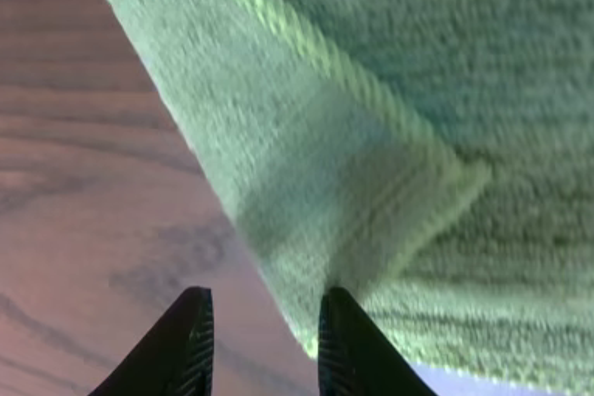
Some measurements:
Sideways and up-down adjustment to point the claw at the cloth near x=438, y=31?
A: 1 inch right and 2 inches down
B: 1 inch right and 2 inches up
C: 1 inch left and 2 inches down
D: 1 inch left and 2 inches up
B
